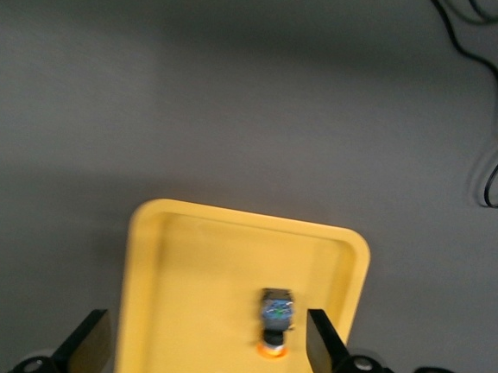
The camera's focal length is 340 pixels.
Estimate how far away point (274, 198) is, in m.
0.384
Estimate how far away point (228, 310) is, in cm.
41.5
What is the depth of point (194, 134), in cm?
37.0
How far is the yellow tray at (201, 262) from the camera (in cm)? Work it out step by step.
True span ≈ 26.7 cm
Opposite edges: (121, 302), (349, 329)
Span in pixels = √((349 - 121)² + (329 - 302)²) = 230 px
Distance = focal length × true span / span in pixels = 340 × 26.7 / 230 = 39.5 cm
